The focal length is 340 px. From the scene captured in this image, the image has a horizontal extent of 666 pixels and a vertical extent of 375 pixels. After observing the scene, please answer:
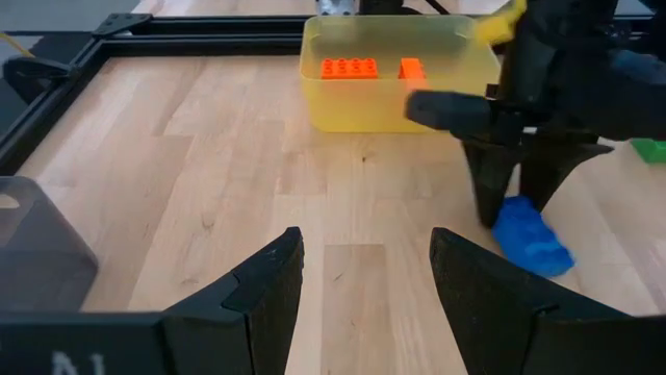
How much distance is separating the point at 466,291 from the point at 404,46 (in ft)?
1.170

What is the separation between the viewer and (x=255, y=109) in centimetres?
37.2

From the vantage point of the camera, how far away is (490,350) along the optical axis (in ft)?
0.238

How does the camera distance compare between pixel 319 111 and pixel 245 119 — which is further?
pixel 245 119

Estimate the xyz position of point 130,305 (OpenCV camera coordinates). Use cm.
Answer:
(-14.6, 8.1, 23.7)

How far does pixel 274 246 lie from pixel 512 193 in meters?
0.269

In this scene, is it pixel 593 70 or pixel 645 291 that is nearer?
pixel 593 70

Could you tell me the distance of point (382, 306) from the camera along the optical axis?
235mm

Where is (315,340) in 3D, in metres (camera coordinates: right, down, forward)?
(-0.013, 0.098, 0.222)

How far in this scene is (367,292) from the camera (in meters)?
0.242

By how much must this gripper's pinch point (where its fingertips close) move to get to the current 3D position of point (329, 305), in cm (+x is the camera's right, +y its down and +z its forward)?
(-1.5, 6.1, 12.7)

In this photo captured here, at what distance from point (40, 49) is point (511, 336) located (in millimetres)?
2941

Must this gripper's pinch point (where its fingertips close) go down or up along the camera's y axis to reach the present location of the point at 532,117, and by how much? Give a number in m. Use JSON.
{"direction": "up", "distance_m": 0.067}

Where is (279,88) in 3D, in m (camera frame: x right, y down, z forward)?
(-0.067, -0.121, 0.397)

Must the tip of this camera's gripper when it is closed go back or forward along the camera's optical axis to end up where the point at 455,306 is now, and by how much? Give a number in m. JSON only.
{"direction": "back", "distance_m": 0.021}

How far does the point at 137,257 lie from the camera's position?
0.261m

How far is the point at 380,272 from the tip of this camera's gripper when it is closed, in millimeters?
149

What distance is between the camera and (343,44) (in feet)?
1.260

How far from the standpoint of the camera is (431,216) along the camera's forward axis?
11.11 inches

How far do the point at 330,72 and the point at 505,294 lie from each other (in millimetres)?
345

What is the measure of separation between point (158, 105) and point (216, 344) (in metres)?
0.396

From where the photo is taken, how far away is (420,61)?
1.276ft

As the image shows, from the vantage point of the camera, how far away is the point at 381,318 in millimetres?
230

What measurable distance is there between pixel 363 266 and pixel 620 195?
0.239 meters

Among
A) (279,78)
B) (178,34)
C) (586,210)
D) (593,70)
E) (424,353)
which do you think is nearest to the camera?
(593,70)

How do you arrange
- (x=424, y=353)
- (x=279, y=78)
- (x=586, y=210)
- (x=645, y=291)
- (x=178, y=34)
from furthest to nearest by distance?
1. (x=178, y=34)
2. (x=279, y=78)
3. (x=586, y=210)
4. (x=645, y=291)
5. (x=424, y=353)
